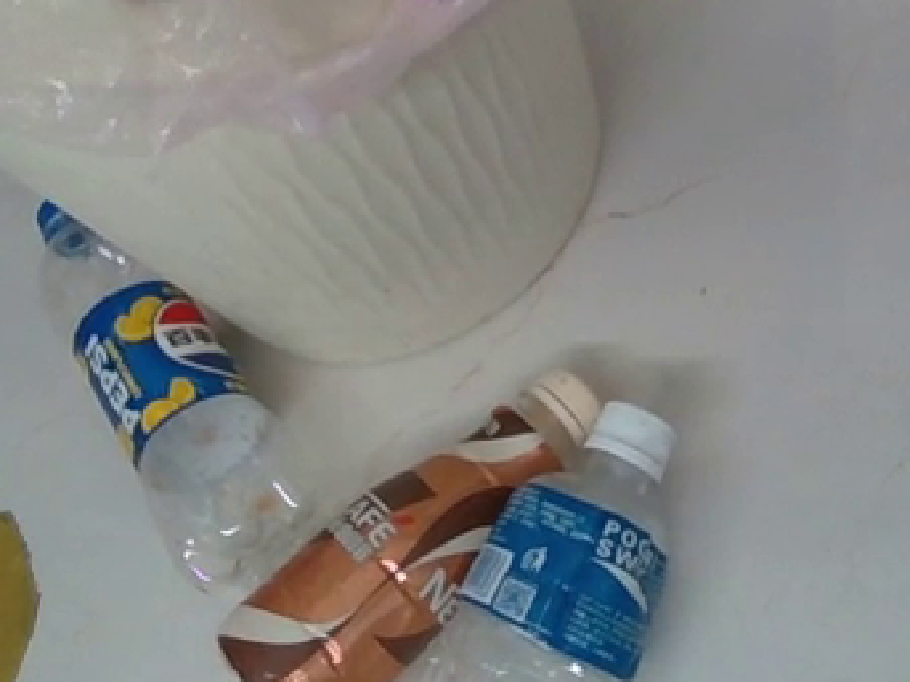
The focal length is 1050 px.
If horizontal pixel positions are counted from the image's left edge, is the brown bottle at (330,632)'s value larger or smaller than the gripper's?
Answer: Smaller.
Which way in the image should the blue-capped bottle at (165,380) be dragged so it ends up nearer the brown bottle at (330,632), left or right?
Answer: Right.
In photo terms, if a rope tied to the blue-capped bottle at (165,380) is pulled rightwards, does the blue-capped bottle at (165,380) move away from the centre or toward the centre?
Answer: Toward the centre.
